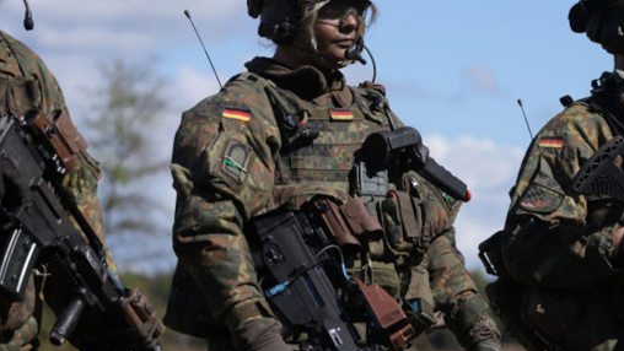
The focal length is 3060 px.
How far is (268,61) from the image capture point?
44.4ft

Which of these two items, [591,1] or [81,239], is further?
[591,1]

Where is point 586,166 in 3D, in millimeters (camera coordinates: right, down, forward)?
(1207, -41, 13462)

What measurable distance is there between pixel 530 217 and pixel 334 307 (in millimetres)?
1863

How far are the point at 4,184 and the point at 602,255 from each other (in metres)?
3.43

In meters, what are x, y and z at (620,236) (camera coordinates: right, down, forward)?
(1.35, 0.27, 13.44)

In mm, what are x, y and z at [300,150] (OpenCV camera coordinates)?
(-49, -106, 12820)

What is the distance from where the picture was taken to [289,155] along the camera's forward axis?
42.2 ft

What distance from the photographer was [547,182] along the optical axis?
13906 millimetres

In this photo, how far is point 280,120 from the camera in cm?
1283

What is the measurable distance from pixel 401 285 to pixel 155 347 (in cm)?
159

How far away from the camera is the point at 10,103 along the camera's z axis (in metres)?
11.5

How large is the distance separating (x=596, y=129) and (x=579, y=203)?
471 mm

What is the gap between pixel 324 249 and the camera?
12256 mm

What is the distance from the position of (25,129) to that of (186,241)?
3.38 ft

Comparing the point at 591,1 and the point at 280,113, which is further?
the point at 591,1

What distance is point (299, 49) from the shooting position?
1342cm

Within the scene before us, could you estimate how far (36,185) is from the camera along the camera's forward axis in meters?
11.3

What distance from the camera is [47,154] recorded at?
37.6 feet

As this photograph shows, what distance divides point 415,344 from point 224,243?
5.11 ft
